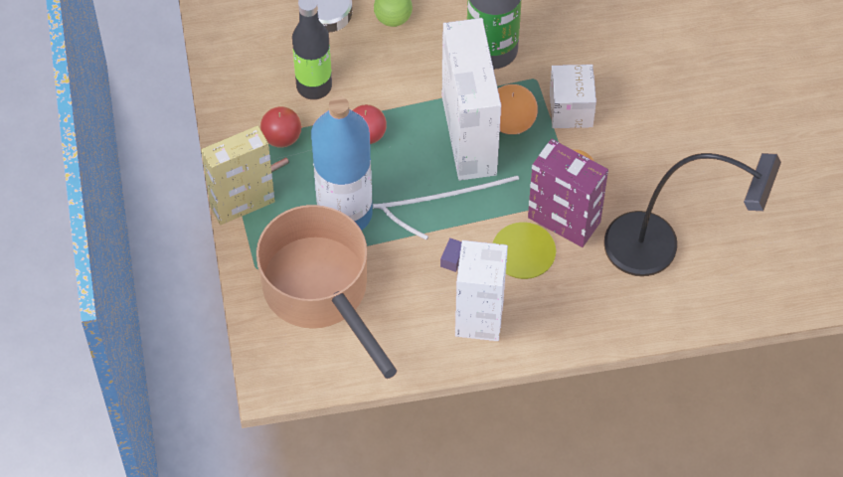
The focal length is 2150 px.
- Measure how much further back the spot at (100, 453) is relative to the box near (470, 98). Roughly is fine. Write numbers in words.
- sixty-five centimetres
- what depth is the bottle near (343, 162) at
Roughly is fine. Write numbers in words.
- three hundred twenty-five centimetres
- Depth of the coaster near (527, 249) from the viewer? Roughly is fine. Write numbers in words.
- three hundred forty-two centimetres
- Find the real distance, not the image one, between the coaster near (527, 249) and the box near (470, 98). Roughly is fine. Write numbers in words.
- twenty-seven centimetres
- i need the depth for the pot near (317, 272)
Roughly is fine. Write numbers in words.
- three hundred forty centimetres
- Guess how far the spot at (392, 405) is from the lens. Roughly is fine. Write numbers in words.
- four hundred two centimetres
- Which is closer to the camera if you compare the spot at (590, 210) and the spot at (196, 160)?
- the spot at (590, 210)
